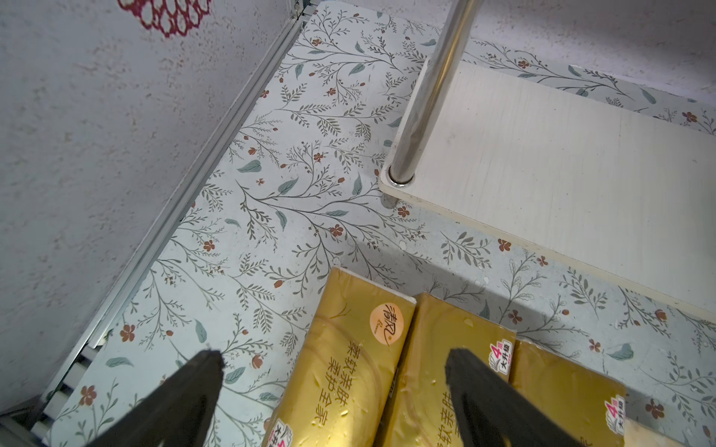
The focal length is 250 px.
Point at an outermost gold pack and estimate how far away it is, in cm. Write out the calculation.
Pixel: (329, 410)
Endpoints: (298, 355), (388, 392)
Size in the image = √((388 - 298)² + (392 - 355)²) = 97 px
True size ≈ 7.7 cm
Depth = focal length · true size / size in the image = 250 · 7.7 / 97 = 19.8 cm
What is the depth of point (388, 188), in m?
0.270
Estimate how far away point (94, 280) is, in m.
0.313
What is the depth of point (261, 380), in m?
0.267
